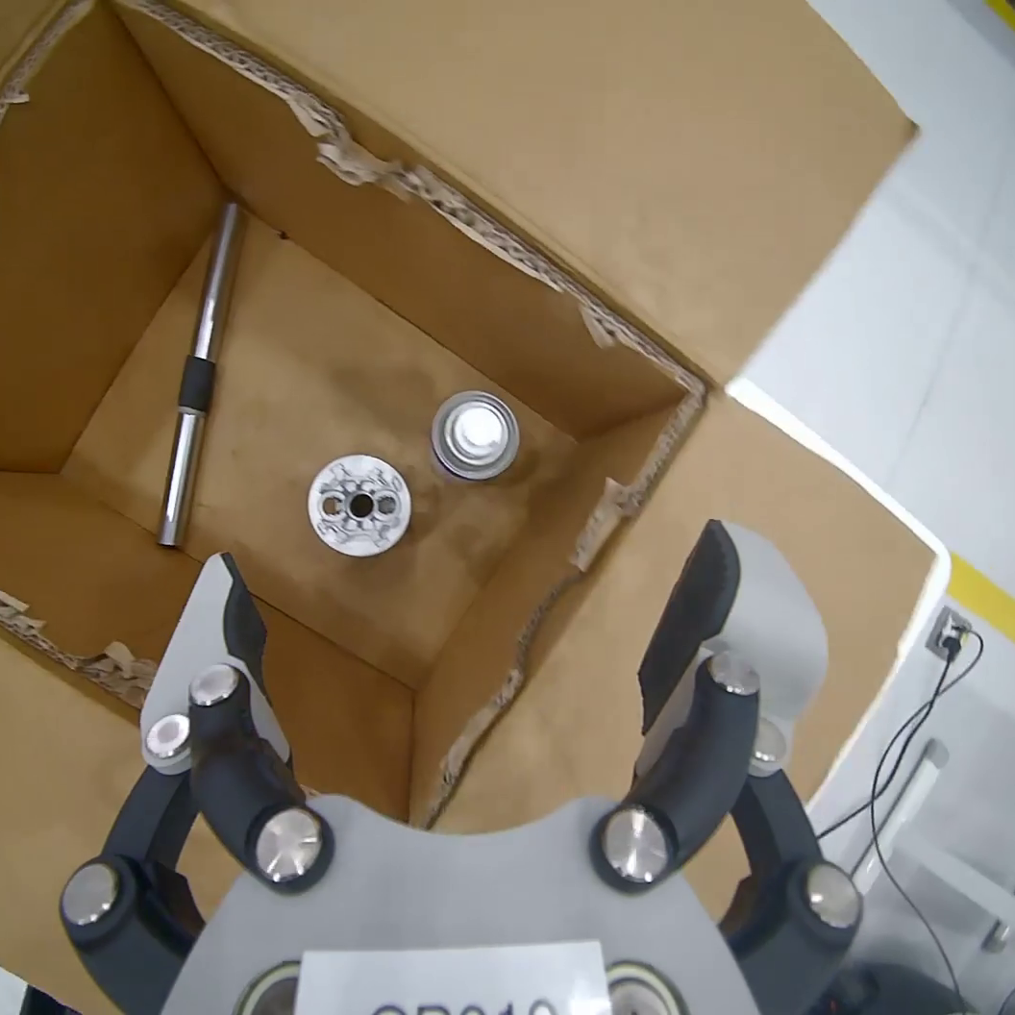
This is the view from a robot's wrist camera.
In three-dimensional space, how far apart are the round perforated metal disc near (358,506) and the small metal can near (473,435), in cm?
8.1 cm
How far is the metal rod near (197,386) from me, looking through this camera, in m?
0.300 m
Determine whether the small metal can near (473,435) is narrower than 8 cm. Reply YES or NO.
YES
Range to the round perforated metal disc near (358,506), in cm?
28.3 cm
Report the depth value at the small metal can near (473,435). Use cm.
28.3 cm
